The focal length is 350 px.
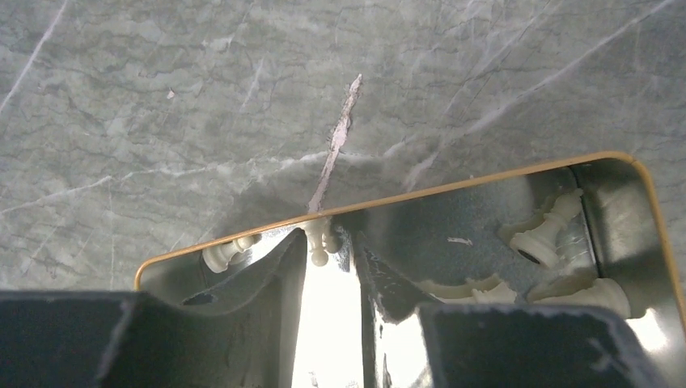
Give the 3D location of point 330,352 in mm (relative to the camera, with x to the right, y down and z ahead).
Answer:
(-6, 81, 179)

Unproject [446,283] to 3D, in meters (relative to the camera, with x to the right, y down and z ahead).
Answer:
(0.049, 0.041, 0.166)

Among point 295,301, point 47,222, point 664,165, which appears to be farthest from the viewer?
point 47,222

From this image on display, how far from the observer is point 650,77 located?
147mm

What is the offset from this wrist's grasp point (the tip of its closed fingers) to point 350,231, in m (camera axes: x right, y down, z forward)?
(0.010, 0.000, 0.023)

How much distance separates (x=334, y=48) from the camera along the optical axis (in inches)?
6.78

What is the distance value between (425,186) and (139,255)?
6.47 inches

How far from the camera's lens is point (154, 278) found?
0.146 metres

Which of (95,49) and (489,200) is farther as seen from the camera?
(95,49)

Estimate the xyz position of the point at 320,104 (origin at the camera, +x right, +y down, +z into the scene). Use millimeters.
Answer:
(-11, -46, 175)

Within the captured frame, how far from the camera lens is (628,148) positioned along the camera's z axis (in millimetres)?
150

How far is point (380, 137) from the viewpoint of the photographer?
17.0 cm

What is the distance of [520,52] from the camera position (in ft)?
0.513

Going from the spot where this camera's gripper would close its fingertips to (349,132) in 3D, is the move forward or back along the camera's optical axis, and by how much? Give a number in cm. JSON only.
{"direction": "forward", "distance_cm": 2.4}

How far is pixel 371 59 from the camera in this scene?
16.9 centimetres

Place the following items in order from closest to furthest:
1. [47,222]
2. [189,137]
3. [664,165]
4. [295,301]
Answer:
[295,301] → [664,165] → [189,137] → [47,222]

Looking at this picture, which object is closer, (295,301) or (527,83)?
(295,301)

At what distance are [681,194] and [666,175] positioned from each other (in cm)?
1.0

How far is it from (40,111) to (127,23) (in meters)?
0.077

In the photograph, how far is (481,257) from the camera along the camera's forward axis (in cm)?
16.2

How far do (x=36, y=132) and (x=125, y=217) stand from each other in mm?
79

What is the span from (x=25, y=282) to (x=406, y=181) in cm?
24.1

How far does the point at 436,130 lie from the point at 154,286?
143 mm

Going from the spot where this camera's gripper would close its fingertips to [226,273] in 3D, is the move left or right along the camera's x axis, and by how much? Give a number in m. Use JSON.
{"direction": "left", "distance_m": 0.055}

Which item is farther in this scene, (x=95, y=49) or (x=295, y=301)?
(x=95, y=49)

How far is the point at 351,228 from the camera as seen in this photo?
0.563 ft

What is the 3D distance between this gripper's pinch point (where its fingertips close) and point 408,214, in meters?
0.042
